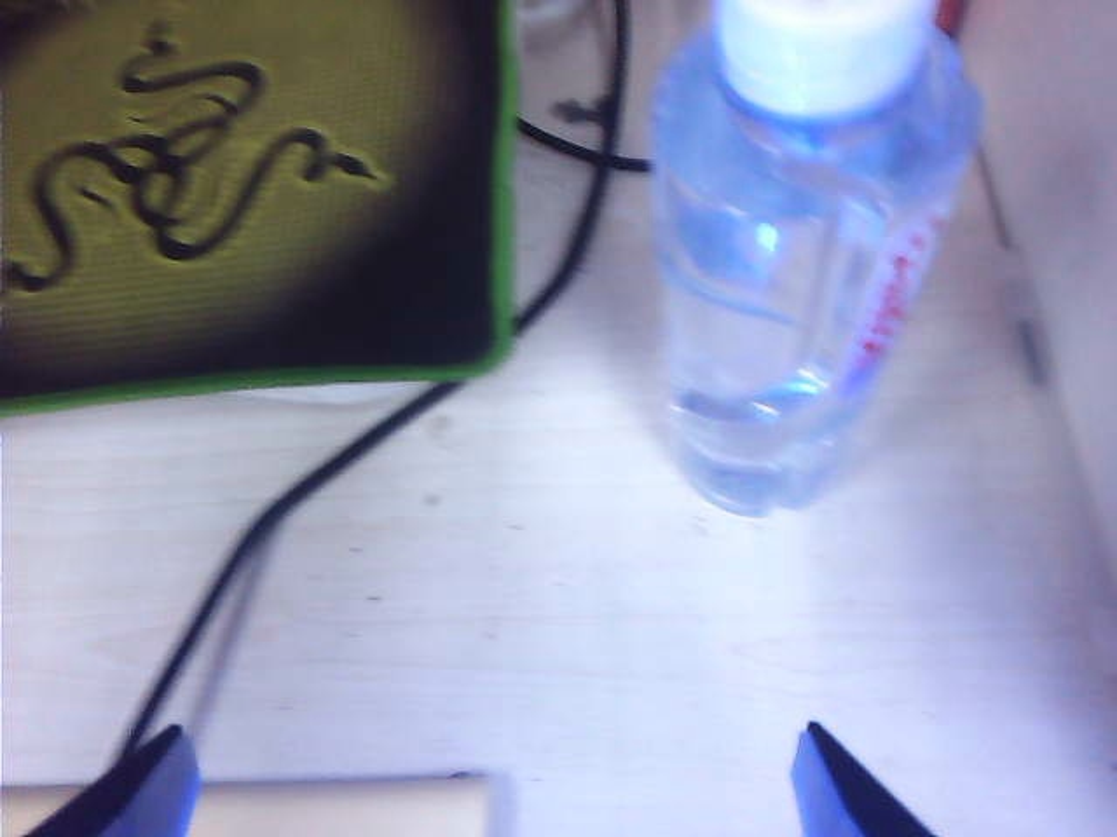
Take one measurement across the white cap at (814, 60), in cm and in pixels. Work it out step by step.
True size ≈ 3.0 cm
Endpoints: (721, 60), (920, 60)
Size in the image = 920 - 721 = 199 px
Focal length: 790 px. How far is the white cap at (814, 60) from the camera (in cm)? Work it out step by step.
Depth = focal length × true size / size in the image = 790 × 3.0 / 199 = 11.9 cm
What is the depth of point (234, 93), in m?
0.294
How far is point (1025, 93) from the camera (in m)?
0.278
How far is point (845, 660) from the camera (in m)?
0.241
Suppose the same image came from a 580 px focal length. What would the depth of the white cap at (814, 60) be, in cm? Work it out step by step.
Depth = focal length × true size / size in the image = 580 × 3.0 / 199 = 8.7 cm
